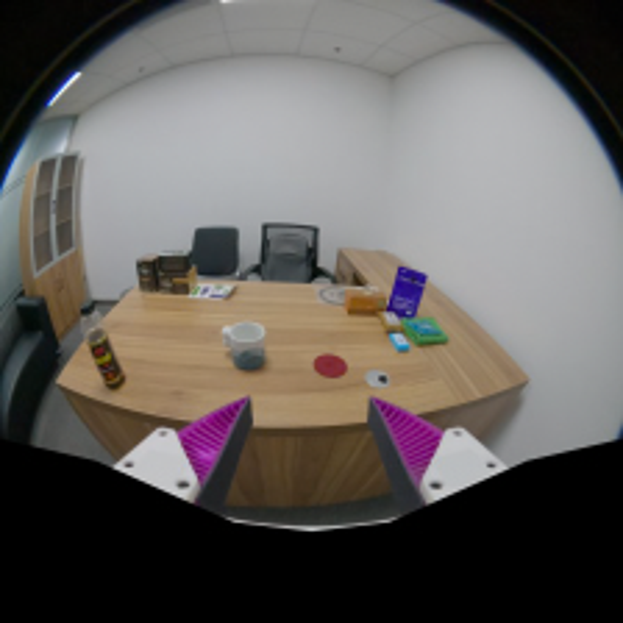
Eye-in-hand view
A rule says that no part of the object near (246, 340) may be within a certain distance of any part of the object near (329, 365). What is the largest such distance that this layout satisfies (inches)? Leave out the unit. 5
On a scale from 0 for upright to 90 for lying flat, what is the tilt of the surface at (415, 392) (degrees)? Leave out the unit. 90
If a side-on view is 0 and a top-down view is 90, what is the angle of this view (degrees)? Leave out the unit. 29
